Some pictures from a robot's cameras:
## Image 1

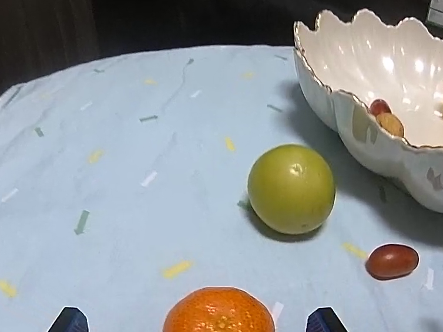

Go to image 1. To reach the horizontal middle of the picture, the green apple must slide left.
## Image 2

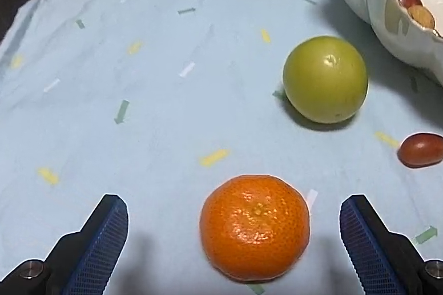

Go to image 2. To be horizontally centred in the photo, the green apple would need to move left.
